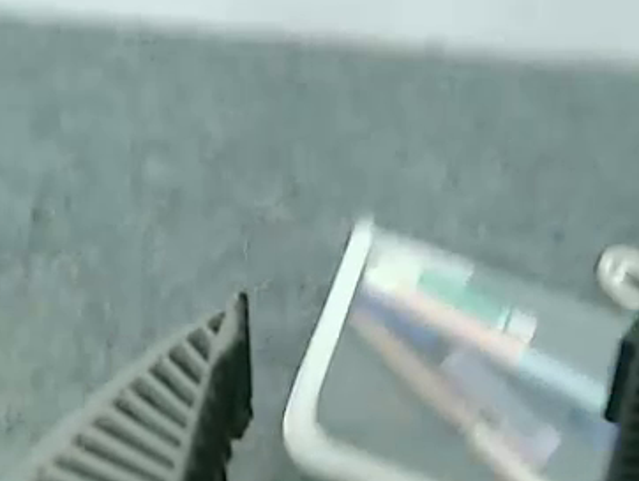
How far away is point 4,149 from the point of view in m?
0.414

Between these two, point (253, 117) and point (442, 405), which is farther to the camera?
point (253, 117)

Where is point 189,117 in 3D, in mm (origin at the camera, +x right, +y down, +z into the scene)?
(-72, -68, 445)

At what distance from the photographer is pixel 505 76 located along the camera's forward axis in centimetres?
50.4

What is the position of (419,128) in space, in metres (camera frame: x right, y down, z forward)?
(0.058, -0.066, 0.463)

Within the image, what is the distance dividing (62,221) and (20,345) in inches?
2.78

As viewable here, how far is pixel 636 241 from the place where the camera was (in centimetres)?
42.0

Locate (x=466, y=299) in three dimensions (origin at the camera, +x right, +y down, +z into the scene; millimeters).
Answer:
(71, 29, 384)

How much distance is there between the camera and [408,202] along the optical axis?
1.386 feet

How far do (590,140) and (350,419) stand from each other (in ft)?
0.795

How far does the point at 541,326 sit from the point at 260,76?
0.220 m

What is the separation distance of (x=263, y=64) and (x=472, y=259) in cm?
18.0

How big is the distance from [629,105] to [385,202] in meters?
0.191

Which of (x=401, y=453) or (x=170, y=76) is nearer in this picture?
(x=401, y=453)

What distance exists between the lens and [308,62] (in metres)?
0.490

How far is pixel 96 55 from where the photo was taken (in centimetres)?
46.8

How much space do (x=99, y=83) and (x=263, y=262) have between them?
0.153 metres

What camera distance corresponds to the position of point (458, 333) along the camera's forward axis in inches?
14.61

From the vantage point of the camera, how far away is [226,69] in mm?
475

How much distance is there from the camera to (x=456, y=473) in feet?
1.061
